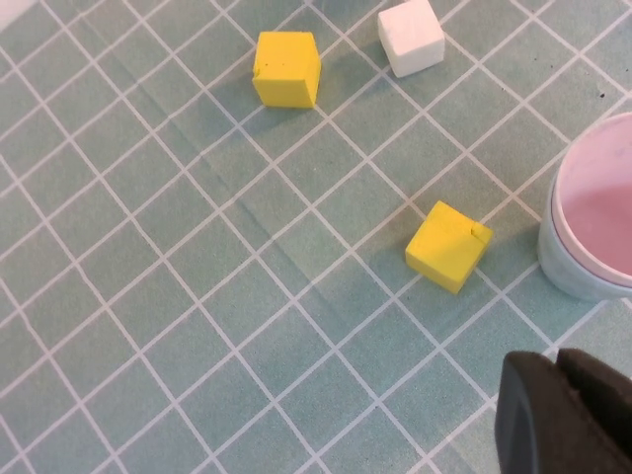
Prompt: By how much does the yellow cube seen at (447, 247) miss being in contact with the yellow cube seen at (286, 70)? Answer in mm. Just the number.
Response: 114

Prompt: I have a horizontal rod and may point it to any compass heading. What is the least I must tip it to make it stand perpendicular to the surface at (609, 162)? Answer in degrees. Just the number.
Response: 4

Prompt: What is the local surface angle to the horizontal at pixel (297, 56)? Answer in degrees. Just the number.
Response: 1

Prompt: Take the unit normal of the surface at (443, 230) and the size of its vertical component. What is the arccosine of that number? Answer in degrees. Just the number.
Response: 1

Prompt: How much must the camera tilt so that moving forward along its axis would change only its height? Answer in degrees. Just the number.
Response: 19

